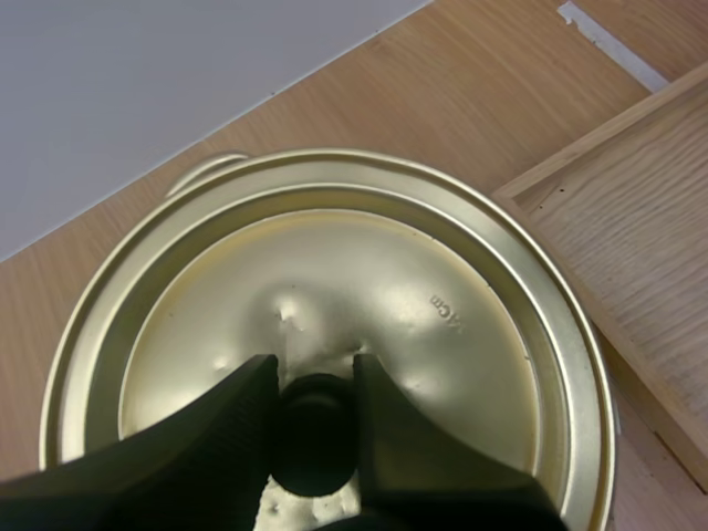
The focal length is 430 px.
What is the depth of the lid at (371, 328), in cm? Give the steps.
True size ≈ 16.0 cm
Endpoints: (83, 294), (598, 355)
Size in the image = √((598 − 83)² + (355 − 294)²) = 519 px
Depth = focal length × true size / size in the image = 430 × 16.0 / 519 = 13.3 cm
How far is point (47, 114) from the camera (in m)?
0.218
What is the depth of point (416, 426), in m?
0.079
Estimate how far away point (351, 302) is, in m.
0.140
